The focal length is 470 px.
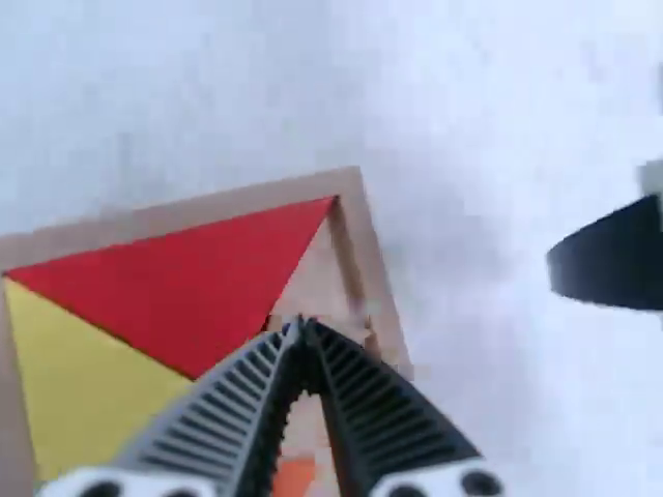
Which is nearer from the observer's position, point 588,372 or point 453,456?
point 453,456

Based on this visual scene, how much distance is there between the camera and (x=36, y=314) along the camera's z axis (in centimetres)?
12.4

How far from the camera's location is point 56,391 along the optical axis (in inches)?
4.79

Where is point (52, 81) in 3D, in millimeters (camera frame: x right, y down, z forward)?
(-85, -51, 142)

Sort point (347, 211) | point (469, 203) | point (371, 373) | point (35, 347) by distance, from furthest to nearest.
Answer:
point (469, 203) → point (347, 211) → point (35, 347) → point (371, 373)

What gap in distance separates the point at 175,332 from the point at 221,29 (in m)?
0.10

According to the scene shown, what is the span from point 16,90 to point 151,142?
4.1 centimetres

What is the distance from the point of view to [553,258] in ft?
0.44

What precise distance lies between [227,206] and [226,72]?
0.05 metres

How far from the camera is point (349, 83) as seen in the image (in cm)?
17.0

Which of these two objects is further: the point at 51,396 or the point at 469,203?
the point at 469,203

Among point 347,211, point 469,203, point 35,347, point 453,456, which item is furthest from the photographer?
point 469,203

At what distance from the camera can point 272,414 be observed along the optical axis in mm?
94

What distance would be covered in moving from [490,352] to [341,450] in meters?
0.10

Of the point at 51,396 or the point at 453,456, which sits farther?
the point at 51,396

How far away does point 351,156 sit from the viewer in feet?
0.55

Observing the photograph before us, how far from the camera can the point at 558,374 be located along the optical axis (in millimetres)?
175

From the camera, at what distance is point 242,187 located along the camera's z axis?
147 millimetres

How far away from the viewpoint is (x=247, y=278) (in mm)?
140

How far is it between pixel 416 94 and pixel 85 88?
11.3cm

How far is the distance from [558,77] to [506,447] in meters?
0.15

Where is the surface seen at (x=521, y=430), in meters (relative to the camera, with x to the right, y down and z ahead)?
(0.067, 0.064, 0.167)

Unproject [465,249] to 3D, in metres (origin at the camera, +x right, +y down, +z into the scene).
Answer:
(0.050, 0.000, 0.173)
